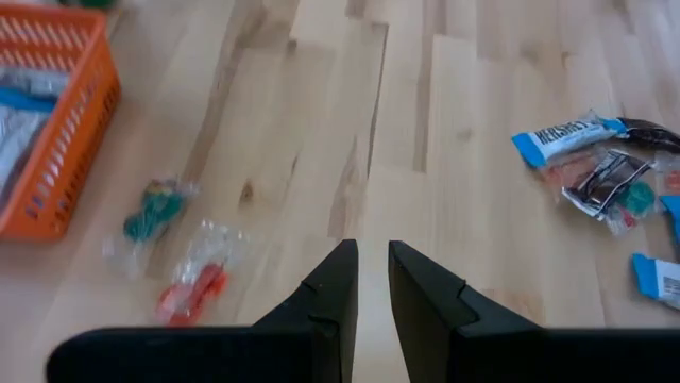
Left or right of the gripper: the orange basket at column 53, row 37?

left

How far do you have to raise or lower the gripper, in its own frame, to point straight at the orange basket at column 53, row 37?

up: 3.0 inches

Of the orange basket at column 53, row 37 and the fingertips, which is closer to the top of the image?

the orange basket at column 53, row 37

